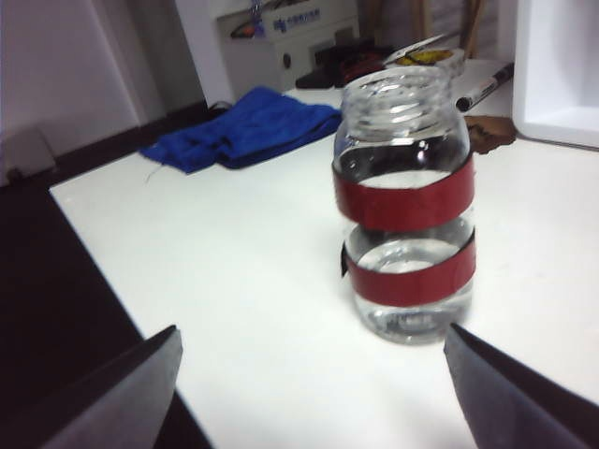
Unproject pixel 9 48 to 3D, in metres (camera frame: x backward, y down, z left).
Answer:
(-3.300, -1.365, 2.295)

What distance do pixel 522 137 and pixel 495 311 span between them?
242 mm

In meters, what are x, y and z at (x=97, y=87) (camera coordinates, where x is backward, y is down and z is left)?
(-3.769, -1.199, 1.824)

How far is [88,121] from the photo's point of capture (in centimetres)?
380.9

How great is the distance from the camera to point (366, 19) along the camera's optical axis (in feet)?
5.833

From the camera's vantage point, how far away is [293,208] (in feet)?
1.248

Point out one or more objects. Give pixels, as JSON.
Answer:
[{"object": "water bottle", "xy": [404, 210]}]

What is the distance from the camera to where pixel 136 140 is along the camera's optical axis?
3.630 meters

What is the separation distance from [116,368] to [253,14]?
197.4 cm

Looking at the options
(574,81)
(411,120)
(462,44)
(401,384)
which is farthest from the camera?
(462,44)

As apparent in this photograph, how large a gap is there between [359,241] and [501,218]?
15.3 centimetres

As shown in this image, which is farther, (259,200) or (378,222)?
(259,200)

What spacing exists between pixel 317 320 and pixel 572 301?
5.52 inches

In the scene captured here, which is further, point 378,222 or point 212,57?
point 212,57

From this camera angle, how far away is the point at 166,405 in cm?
10.1

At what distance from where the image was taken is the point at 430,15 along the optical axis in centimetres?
180.2

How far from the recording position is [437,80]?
173 millimetres

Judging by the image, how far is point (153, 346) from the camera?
0.098 m
